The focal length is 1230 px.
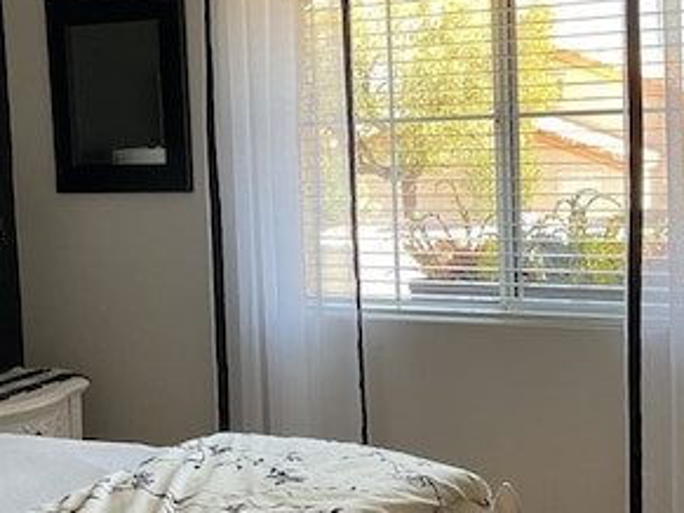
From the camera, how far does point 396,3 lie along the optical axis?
3733mm

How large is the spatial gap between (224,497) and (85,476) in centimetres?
50

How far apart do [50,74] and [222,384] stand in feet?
4.16

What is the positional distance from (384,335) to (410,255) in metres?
0.26

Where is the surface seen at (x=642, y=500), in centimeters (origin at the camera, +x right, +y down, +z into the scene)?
(83, 67, 342)

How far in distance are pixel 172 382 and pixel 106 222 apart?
1.97ft

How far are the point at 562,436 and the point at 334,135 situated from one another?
1.12m

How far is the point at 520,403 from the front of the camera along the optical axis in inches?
144

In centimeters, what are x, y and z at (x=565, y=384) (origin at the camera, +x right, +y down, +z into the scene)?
(65, 37, 360)

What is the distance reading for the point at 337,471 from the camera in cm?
244

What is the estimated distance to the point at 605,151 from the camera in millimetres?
3497

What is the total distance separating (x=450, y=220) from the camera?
3748mm

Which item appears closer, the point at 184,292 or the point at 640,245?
the point at 640,245

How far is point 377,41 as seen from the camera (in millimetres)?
3762

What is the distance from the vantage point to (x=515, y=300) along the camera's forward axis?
3674 mm

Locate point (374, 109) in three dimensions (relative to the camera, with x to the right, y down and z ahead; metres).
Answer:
(0.10, -0.45, 3.78)

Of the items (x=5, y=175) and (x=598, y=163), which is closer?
(x=598, y=163)

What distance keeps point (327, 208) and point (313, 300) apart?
29cm

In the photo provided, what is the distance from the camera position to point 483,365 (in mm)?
3706

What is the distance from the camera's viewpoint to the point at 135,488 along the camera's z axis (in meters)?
2.37
